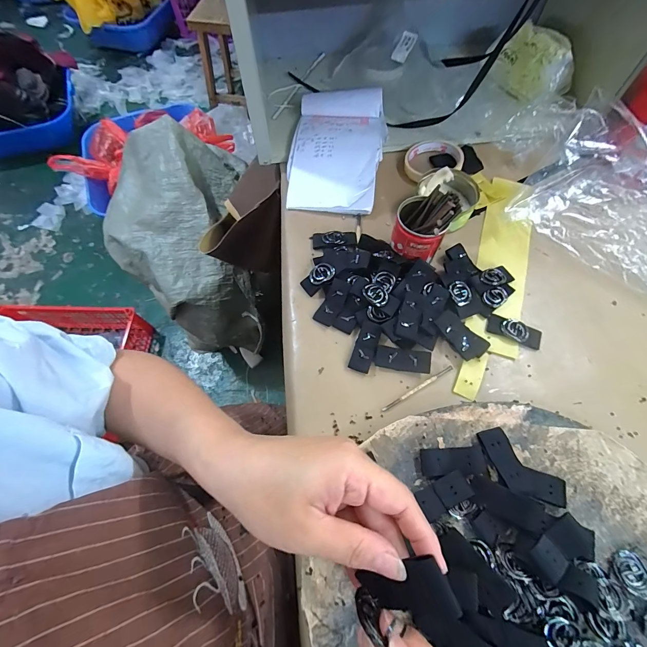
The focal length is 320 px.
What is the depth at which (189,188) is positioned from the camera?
32.18 inches

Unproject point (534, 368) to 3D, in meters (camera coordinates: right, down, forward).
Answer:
(0.251, 0.054, 0.379)

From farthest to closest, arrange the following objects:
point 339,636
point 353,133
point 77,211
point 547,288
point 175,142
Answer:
1. point 77,211
2. point 175,142
3. point 353,133
4. point 547,288
5. point 339,636

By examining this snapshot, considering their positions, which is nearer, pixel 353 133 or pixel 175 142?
pixel 353 133

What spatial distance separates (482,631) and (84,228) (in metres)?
1.891

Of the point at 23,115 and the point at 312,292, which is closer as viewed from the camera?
the point at 312,292

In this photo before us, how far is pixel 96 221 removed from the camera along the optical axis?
1.479 m

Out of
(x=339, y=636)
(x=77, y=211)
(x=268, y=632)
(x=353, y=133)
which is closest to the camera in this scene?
(x=339, y=636)

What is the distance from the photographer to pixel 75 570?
17.7 centimetres

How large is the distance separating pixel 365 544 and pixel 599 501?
0.938 ft

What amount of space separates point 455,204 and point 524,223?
0.156 metres

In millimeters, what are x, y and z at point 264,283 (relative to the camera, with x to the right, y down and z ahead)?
(-161, -108, 869)

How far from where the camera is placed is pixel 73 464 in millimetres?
208

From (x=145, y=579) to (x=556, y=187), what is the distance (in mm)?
646

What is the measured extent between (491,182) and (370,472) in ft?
1.663

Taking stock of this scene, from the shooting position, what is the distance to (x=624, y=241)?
433 millimetres

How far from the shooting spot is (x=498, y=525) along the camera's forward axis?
11.47 inches

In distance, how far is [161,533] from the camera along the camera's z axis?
0.231 m

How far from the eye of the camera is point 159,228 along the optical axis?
33.09 inches

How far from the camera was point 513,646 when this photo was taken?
25.2 centimetres

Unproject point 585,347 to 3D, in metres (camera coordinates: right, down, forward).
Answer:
(0.320, 0.029, 0.391)

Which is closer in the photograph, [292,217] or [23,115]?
[292,217]

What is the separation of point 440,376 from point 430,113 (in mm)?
450
